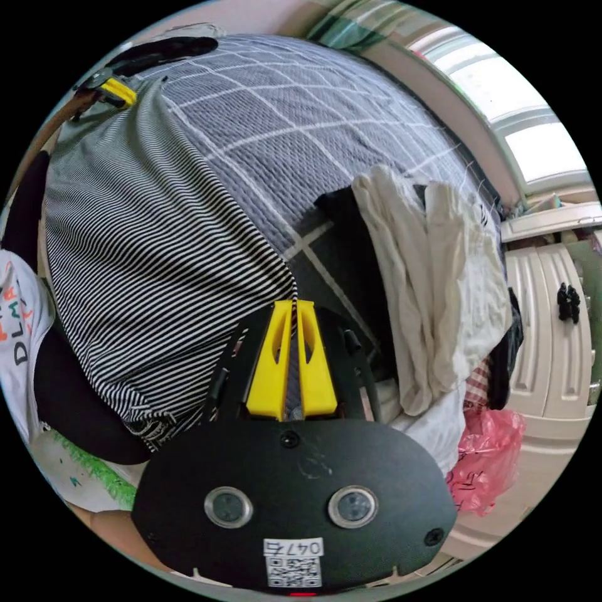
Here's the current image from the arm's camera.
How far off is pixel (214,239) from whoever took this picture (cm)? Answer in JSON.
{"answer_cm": 15.3}
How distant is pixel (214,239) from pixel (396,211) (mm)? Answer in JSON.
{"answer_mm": 182}
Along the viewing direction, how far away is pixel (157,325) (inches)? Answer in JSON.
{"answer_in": 5.2}
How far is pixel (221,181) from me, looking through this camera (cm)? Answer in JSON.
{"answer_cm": 16.2}
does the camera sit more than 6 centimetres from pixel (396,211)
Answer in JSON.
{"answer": true}
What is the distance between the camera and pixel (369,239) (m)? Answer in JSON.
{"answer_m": 0.168}
